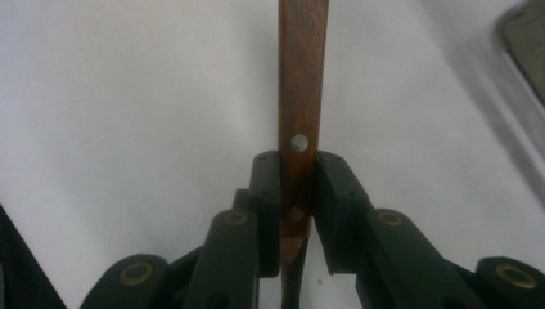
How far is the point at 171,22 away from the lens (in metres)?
0.134

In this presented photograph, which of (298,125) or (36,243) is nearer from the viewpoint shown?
(298,125)

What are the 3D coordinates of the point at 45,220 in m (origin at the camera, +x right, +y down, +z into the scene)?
(-0.113, 0.033, 0.139)

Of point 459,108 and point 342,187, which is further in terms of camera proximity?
point 459,108

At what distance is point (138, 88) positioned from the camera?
0.135m

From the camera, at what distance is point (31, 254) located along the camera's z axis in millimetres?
139

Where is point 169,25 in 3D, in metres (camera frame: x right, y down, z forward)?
(-0.050, -0.062, 0.134)

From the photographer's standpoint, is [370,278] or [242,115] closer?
[370,278]

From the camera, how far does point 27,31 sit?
13.7 centimetres

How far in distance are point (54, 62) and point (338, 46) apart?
13.8 cm

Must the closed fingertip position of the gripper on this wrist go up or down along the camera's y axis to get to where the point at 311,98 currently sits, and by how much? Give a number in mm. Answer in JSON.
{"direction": "up", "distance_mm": 22}

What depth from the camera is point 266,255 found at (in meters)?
0.072

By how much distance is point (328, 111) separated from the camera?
0.131m

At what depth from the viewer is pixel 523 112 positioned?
4.97 inches

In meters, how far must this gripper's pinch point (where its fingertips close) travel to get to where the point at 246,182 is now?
0.031

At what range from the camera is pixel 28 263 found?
0.457 ft

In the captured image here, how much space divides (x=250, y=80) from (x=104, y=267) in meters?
0.117

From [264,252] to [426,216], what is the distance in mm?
94

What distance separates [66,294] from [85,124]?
86 millimetres

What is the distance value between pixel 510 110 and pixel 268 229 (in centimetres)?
13.0

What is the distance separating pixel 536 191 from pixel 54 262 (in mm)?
233

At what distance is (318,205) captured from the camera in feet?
0.280

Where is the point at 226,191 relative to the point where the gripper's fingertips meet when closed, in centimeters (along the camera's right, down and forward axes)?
(-3.1, 1.1, 2.2)

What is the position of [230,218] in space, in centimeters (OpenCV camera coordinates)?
(-1.0, 1.5, 6.7)

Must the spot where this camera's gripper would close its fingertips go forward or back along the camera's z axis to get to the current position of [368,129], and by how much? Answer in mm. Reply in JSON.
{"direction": "forward", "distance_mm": 18}
